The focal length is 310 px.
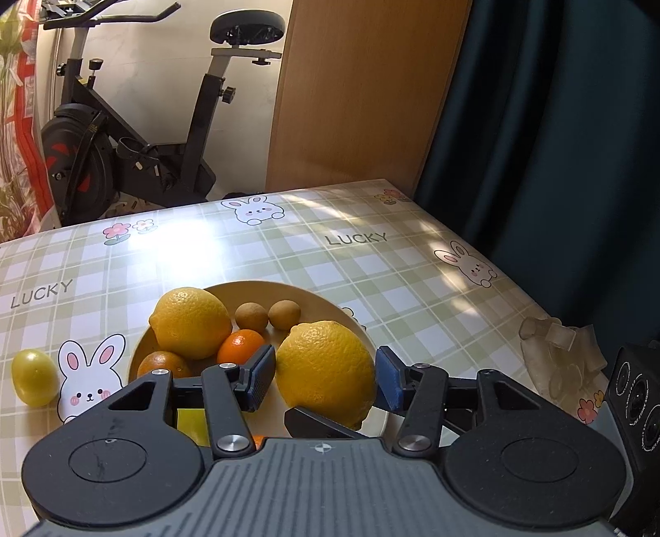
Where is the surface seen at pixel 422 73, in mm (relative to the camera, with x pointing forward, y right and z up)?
(456, 183, 377)

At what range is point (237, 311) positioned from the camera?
25.1 cm

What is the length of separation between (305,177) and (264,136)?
755mm

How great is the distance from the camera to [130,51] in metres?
0.802

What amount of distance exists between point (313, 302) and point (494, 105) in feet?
1.550

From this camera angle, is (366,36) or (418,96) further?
(418,96)

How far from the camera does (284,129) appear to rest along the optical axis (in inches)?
21.27

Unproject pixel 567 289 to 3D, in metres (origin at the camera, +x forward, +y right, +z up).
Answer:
(0.359, 0.369, -0.016)

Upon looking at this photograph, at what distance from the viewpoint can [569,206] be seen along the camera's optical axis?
0.328m

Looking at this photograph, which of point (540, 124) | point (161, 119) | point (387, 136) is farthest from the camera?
point (161, 119)

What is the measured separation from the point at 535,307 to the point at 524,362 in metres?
0.125

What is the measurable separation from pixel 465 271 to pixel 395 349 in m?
0.192

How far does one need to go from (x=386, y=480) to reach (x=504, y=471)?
2.5 centimetres

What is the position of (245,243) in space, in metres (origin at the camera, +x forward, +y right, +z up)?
(0.363, -0.094, 0.042)

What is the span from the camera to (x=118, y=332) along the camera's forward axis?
0.771ft

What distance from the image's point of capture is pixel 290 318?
0.260 meters

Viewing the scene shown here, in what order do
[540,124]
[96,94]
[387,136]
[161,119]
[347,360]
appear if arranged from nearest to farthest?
[347,360] < [540,124] < [387,136] < [96,94] < [161,119]

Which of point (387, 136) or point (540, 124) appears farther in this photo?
point (387, 136)

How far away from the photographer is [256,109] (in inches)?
44.51

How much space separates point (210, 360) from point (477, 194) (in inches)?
20.21

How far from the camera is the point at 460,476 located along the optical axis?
1.87 inches

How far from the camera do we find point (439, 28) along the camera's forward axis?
0.391 metres

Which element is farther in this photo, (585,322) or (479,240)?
(479,240)
